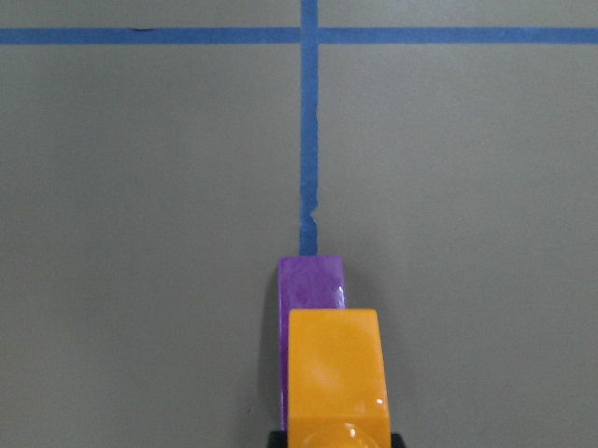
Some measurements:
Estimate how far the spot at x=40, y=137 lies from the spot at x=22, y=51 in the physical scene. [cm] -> It comes to 5.3 centimeters.
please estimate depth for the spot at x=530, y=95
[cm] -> Approximately 24.3 centimeters.
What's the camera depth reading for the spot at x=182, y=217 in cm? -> Its depth is about 23.3 centimeters.
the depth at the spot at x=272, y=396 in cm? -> It's 22.1 centimeters away.
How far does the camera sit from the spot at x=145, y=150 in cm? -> The spot at x=145, y=150 sits about 23.8 centimeters away.
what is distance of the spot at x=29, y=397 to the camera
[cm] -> Estimated at 22.1 centimeters.
